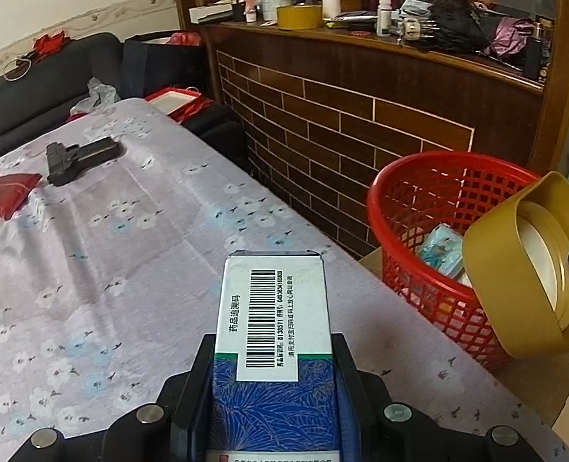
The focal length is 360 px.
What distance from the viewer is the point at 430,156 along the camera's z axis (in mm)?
331

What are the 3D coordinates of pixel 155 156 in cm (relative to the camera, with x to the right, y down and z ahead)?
(-16.5, -9.7, 43.9)

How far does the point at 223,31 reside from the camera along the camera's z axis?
3.398 ft

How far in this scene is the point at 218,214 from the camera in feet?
1.102

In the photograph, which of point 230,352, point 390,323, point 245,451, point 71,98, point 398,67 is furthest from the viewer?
point 71,98

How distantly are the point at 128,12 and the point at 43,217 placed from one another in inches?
60.51

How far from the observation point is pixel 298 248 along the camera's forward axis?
292 millimetres

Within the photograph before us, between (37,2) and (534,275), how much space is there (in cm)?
188.8

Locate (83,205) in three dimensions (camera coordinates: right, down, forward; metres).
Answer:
(-0.241, -0.033, 0.385)

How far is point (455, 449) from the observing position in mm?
65

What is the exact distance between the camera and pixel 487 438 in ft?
0.207

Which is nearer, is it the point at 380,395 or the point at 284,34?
the point at 380,395

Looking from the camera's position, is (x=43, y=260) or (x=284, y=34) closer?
(x=43, y=260)

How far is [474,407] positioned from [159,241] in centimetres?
28.8

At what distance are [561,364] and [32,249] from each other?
0.621m

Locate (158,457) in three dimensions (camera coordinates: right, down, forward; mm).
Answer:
(-28, 50, 64)

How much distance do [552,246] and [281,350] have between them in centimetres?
13.4

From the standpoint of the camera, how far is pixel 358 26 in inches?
25.08

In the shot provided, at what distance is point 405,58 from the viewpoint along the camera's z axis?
1.793 ft

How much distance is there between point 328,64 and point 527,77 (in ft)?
1.336

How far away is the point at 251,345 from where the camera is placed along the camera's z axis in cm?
10.0

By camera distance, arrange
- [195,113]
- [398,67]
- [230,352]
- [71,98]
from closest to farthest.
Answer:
[230,352]
[398,67]
[195,113]
[71,98]
